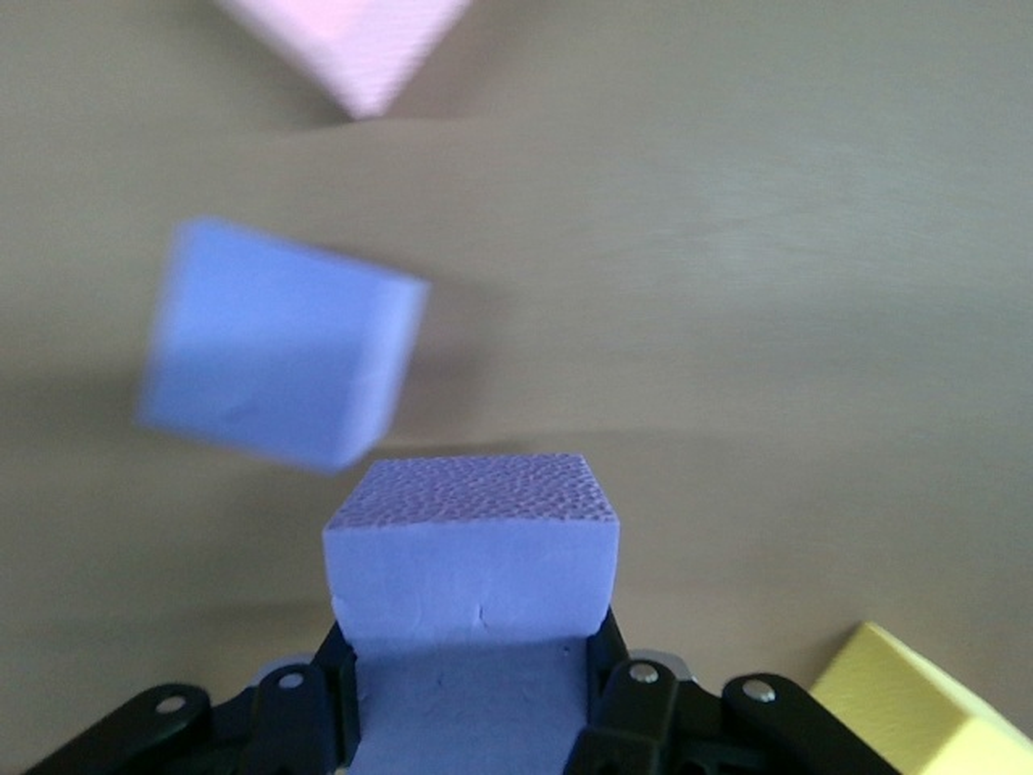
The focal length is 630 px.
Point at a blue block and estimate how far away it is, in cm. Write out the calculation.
Pixel: (281, 347)
Endpoints: (251, 451), (306, 247)
Span in pixels = √((306 - 251)² + (451 - 247)²) = 211 px
Actual span ≈ 6.1 cm
Distance from the camera = focal length × actual span / span in pixels = 630 × 6.1 / 211 = 18.2 cm
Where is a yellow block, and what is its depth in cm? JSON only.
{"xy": [927, 725], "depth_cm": 21.1}
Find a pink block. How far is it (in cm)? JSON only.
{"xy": [360, 47], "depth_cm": 18.3}
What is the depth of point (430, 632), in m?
0.133
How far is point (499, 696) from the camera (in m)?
0.136
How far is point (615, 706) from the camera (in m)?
0.104
